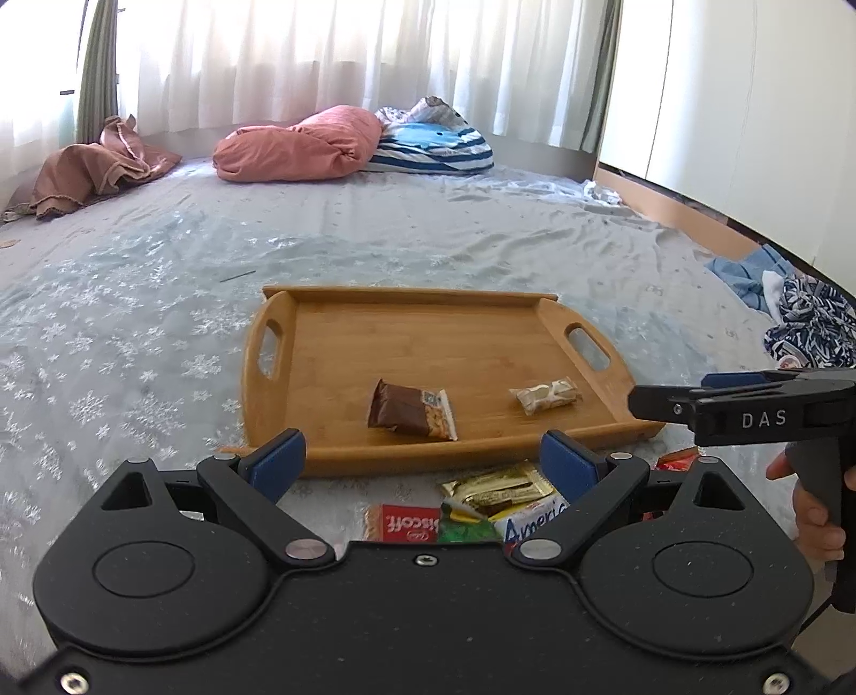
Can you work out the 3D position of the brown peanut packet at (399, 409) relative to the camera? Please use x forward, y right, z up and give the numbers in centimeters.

(30.1, -2.0, -5.5)

